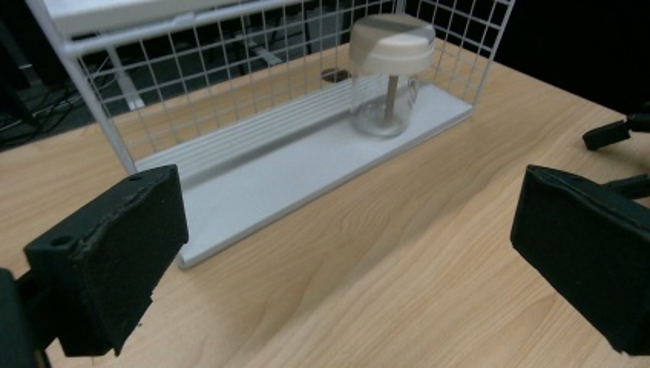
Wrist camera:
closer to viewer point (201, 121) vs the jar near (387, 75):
jar near (387, 75)
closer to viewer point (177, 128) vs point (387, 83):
point (387, 83)
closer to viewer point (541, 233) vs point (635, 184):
point (541, 233)
